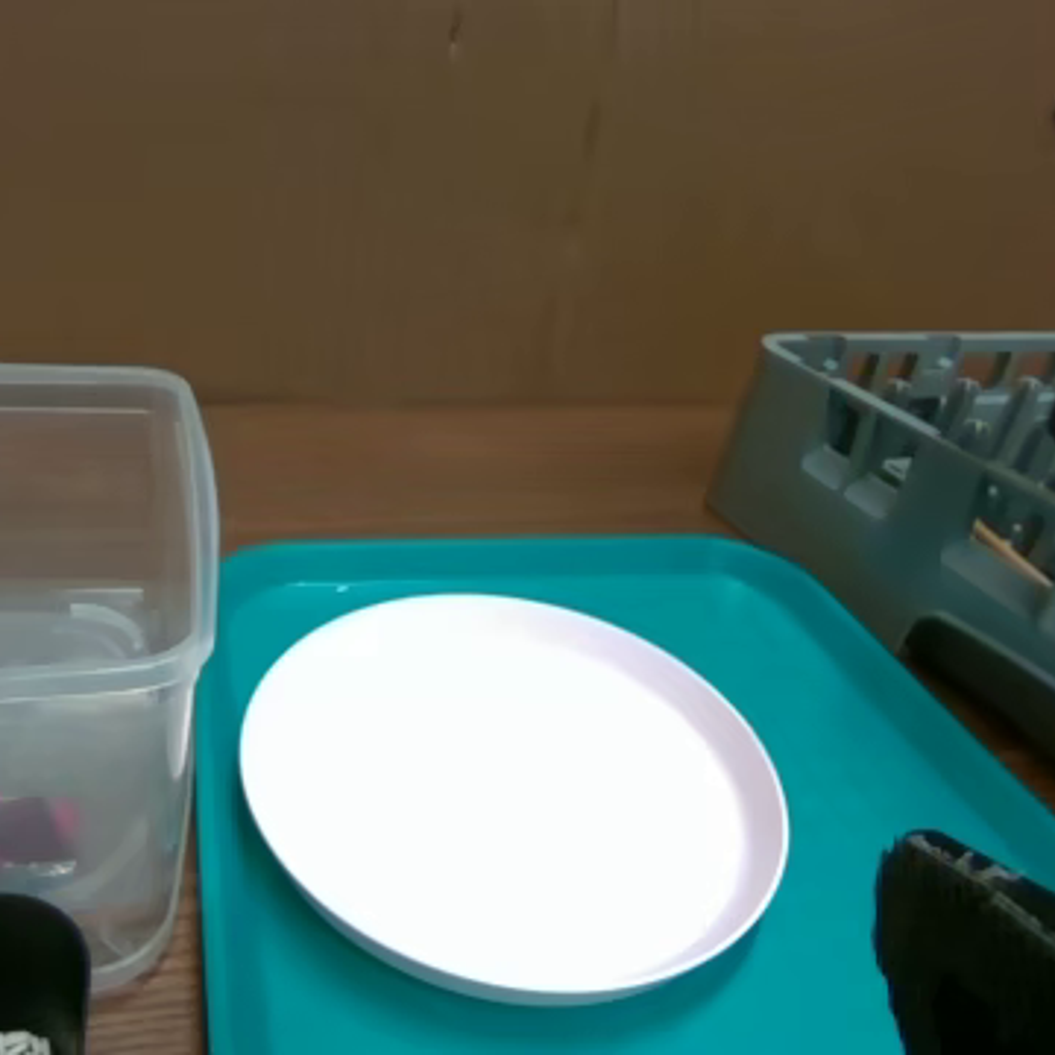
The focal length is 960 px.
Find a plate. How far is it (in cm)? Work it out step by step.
Position in the image: (514, 789)
Edges: (247, 800), (783, 800)
Apparent span = 783 - 247 = 536 px
True span ≈ 18.2 cm
Depth = focal length · true span / apparent span = 960 · 18.2 / 536 = 32.6 cm
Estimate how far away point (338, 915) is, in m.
0.265
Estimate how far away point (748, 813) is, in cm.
32.9
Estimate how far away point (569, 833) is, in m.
0.320
